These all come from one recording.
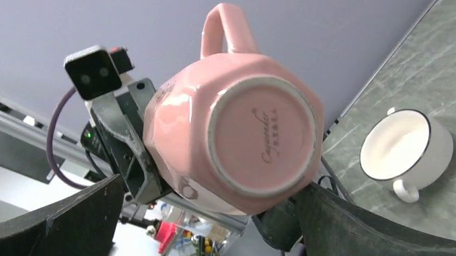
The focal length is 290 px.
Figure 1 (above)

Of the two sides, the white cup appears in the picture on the right.
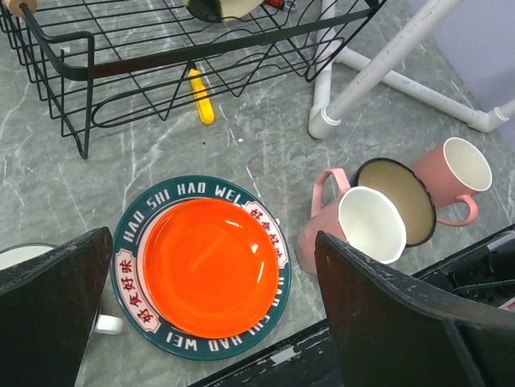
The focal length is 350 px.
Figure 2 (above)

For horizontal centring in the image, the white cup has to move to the right.
